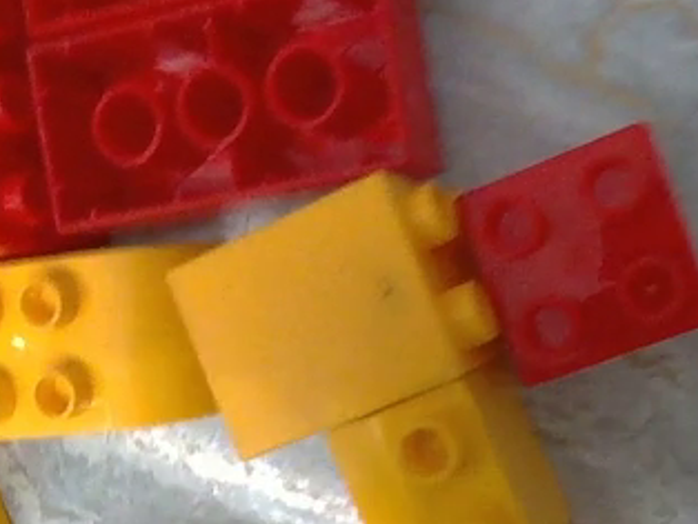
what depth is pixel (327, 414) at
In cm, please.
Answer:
12.9 cm
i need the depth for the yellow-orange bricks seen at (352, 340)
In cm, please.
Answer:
12.7 cm
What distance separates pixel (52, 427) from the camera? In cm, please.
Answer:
16.2 cm
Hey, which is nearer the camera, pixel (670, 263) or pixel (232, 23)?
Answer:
pixel (670, 263)
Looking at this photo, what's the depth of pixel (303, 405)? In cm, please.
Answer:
13.0 cm
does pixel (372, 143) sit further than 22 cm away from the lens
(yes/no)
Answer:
no
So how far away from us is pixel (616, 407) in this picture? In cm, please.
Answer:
14.4 cm
